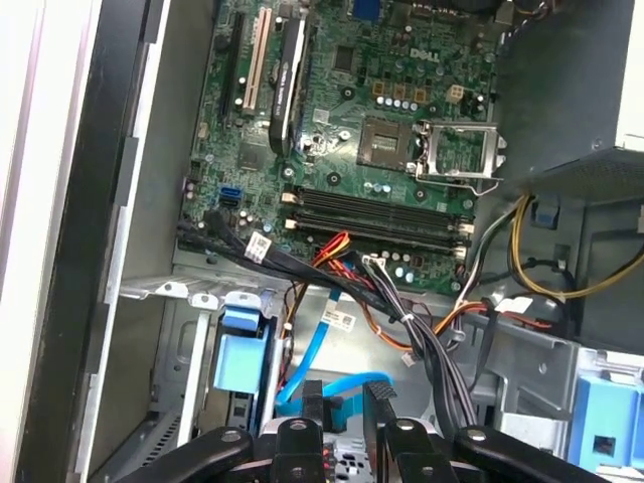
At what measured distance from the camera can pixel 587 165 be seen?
240 mm

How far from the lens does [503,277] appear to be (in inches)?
13.85

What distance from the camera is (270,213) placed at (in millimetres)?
333

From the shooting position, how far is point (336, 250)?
0.27m

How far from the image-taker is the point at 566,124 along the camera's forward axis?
250 mm

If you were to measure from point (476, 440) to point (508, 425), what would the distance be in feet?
0.36

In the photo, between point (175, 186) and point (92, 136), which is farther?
point (175, 186)

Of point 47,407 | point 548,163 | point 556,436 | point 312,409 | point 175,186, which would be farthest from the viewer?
point 175,186

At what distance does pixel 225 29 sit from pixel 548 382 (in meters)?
0.35

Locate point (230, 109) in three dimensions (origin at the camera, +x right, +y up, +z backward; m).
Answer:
(-0.074, 0.114, -0.331)

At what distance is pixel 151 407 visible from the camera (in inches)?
13.12

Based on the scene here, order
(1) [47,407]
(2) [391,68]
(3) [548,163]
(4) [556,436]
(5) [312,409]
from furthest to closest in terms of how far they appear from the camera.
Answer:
(2) [391,68] → (3) [548,163] → (4) [556,436] → (1) [47,407] → (5) [312,409]

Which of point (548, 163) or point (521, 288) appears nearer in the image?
point (548, 163)

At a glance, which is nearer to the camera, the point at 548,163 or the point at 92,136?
the point at 92,136

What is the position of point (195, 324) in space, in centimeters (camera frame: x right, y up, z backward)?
(-10.6, -6.7, -34.2)

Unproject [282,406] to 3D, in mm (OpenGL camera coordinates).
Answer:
(-24, -102, -254)

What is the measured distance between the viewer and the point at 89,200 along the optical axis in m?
0.17

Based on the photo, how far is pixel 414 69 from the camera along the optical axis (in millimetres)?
344

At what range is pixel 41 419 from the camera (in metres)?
0.17

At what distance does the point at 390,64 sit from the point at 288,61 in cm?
11.6

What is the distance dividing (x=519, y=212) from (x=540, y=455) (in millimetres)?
268

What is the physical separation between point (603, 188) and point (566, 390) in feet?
0.52

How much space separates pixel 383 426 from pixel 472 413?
158mm
